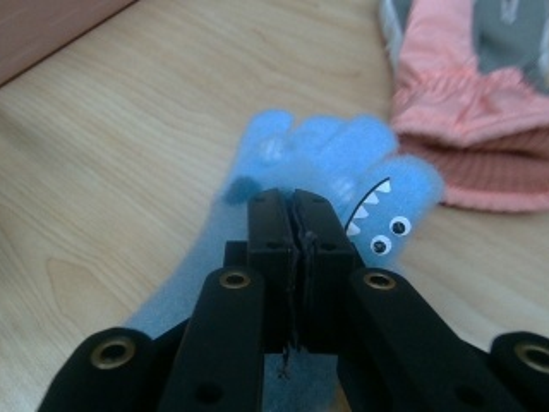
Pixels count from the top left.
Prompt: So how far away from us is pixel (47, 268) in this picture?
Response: around 0.187 meters

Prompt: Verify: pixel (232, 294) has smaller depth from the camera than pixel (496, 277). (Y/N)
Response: Y

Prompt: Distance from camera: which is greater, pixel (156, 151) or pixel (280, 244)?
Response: pixel (156, 151)

